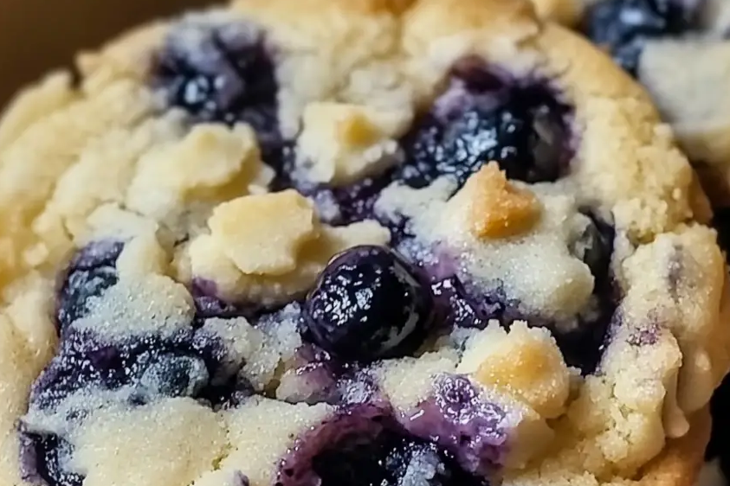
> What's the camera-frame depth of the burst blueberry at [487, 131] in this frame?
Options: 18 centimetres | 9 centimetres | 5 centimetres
18 centimetres
